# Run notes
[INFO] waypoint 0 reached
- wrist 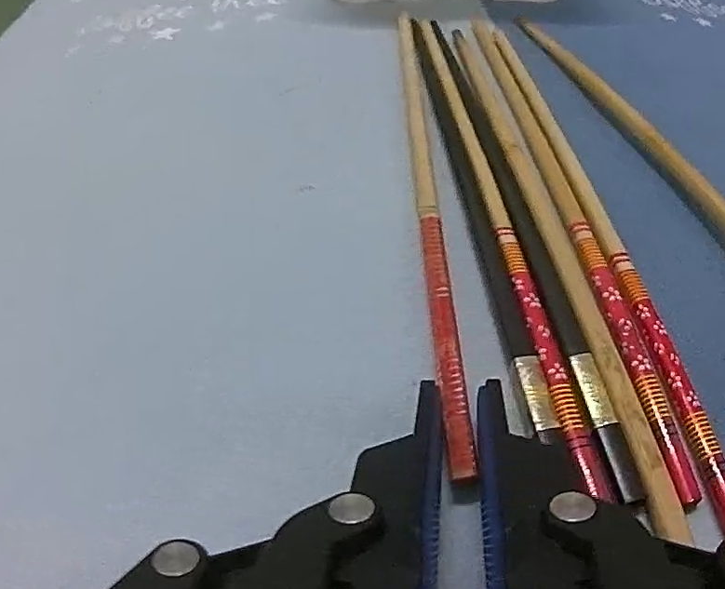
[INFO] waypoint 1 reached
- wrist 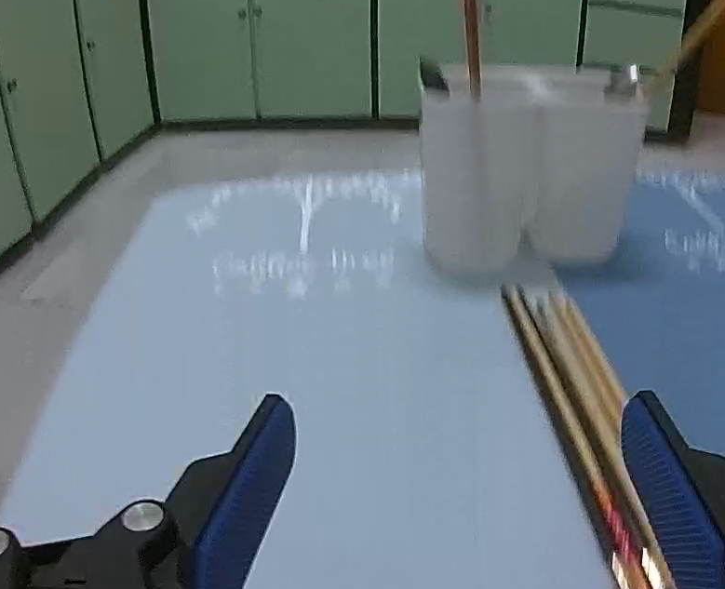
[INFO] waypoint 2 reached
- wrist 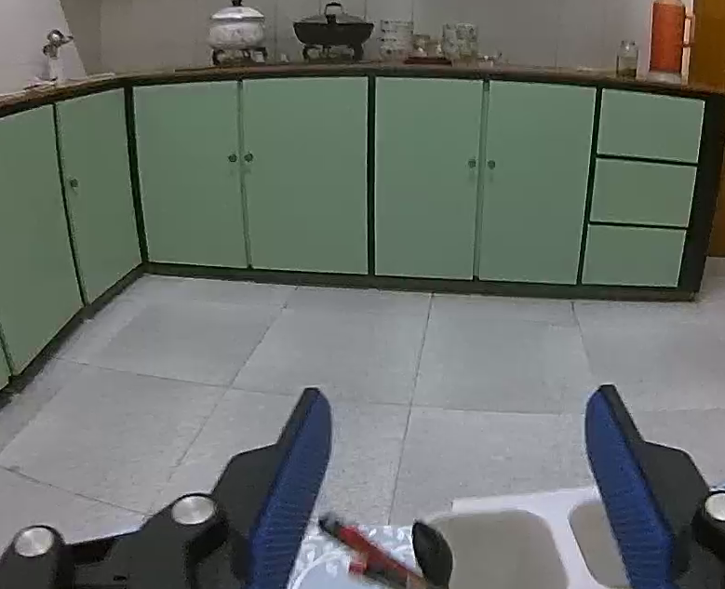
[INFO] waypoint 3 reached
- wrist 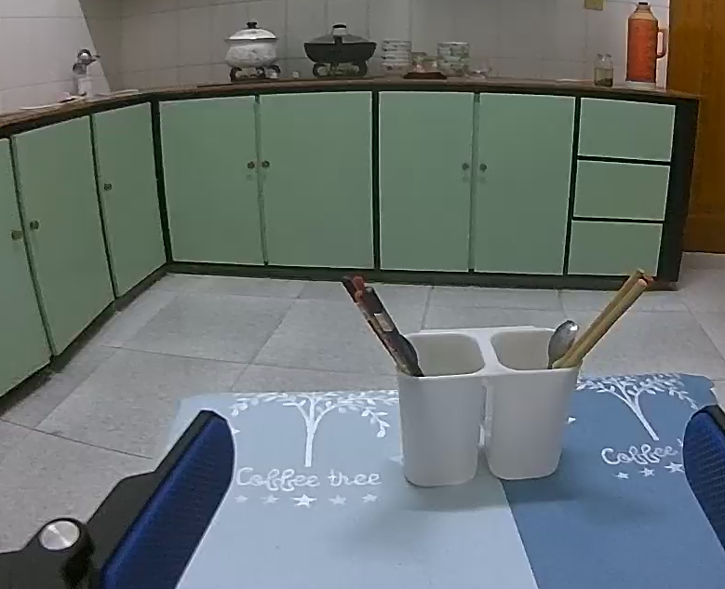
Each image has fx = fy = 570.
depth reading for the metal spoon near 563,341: 473 mm
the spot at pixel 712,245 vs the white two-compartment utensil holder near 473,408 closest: the white two-compartment utensil holder near 473,408
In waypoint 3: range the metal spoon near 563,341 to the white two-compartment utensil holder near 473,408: 103 mm
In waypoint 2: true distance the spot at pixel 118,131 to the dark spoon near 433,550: 2027 mm
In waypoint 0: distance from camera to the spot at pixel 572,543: 72 mm
